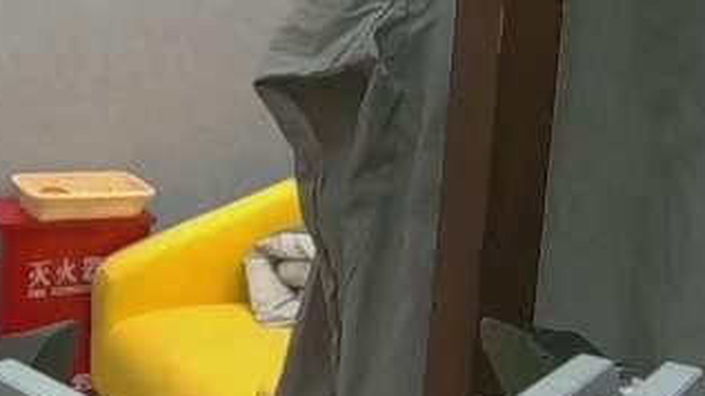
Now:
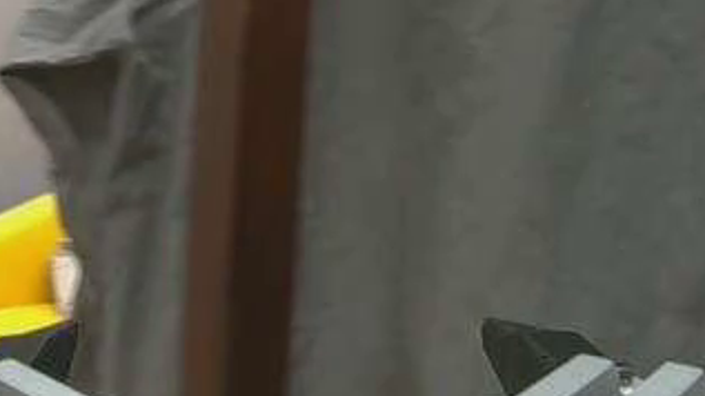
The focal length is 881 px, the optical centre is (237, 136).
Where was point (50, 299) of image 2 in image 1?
[244, 298]
